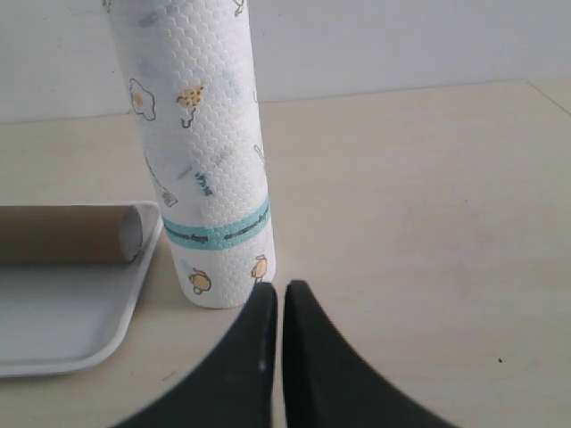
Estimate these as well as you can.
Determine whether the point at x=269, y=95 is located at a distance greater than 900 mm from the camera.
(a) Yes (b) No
(b) No
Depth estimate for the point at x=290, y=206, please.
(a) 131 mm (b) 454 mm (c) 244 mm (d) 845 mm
(b) 454 mm
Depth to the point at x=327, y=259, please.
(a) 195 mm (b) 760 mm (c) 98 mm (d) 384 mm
(d) 384 mm
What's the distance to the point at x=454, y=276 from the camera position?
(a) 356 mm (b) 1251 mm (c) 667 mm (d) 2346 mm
(a) 356 mm
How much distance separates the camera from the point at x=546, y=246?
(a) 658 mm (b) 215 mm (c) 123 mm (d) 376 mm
(d) 376 mm
